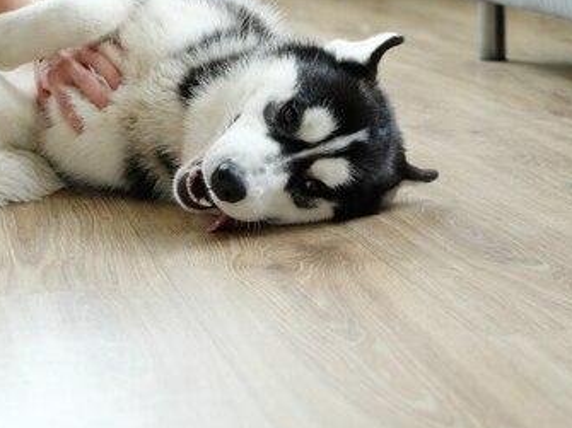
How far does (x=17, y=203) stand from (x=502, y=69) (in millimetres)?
1629

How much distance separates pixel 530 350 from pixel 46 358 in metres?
0.50

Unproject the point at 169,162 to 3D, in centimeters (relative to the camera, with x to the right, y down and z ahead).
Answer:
(-18, -8, 200)

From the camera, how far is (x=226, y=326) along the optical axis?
57.5 inches

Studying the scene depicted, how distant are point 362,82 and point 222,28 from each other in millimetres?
259

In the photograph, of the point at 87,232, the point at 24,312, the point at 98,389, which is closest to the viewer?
the point at 98,389

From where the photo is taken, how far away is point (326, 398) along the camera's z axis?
1258 millimetres

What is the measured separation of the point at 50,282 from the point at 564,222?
2.43 feet

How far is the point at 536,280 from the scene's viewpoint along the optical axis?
5.31 ft

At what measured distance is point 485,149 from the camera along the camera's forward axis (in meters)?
2.39

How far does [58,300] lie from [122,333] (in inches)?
5.9

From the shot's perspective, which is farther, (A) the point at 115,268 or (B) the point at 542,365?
(A) the point at 115,268

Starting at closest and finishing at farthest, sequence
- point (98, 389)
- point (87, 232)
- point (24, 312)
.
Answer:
point (98, 389)
point (24, 312)
point (87, 232)

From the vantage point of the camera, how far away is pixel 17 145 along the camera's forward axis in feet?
7.05

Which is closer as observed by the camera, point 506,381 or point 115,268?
point 506,381

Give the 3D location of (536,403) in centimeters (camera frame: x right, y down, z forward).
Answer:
(24, 18, 124)

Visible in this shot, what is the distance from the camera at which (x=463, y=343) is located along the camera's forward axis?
1400mm

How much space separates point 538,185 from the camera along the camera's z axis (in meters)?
2.11

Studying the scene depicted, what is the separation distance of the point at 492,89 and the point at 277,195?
1.30m

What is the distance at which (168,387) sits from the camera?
1279 millimetres

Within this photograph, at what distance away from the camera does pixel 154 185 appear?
2.05 m

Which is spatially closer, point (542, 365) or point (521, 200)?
point (542, 365)

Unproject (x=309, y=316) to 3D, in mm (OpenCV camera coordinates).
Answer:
(27, 117, 1497)
